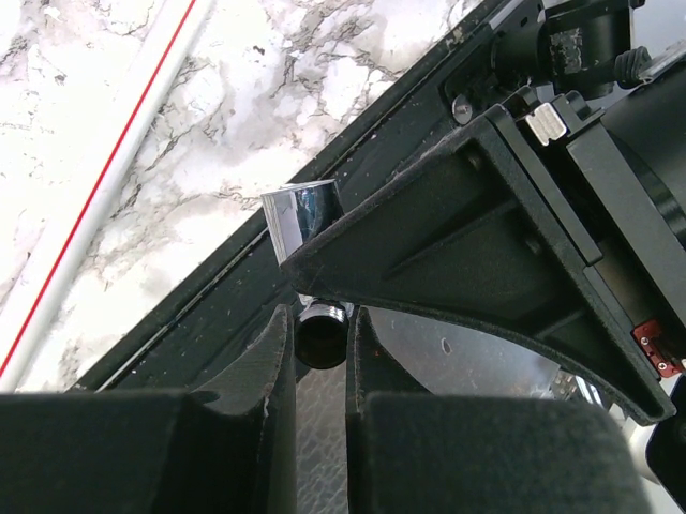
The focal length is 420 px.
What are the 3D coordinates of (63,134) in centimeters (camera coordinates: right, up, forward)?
(-17.8, 8.1, 26.1)

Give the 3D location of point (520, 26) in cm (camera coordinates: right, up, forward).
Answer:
(20.1, 27.4, 48.1)

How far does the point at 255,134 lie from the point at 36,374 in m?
0.227

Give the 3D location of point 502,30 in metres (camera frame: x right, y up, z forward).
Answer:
(0.175, 0.260, 0.467)

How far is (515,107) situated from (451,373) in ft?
1.460

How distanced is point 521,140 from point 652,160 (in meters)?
0.039

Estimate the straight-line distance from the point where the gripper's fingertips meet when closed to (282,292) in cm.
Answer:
22.6

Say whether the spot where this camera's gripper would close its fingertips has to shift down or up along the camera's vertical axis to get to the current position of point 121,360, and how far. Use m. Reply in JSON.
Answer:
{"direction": "down", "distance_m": 0.053}

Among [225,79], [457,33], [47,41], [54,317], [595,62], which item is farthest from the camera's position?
[457,33]

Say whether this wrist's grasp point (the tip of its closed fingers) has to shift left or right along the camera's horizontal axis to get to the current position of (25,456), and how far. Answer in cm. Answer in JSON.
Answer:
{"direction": "left", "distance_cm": 1.7}

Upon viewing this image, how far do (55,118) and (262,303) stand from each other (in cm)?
19.4

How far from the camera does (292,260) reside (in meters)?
0.144

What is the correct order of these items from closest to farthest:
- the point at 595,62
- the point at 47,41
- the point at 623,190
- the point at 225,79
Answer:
the point at 623,190 → the point at 47,41 → the point at 225,79 → the point at 595,62

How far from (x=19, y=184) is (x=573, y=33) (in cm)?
44.8

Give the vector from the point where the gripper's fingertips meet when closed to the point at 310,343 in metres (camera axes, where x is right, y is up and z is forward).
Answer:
(-0.002, -0.002, -0.043)

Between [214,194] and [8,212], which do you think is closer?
[8,212]

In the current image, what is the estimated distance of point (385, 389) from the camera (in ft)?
0.253

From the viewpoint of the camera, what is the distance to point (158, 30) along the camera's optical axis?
26.4cm

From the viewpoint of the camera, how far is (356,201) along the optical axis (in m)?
0.399

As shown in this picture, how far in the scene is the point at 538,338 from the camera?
123 millimetres

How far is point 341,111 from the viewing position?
1.225 ft

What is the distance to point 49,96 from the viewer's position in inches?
10.02

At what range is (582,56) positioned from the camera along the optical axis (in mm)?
373

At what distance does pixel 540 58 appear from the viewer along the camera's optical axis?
0.418m

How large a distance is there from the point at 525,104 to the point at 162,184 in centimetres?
26.0

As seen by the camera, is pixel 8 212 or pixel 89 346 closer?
pixel 8 212

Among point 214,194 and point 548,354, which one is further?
point 214,194
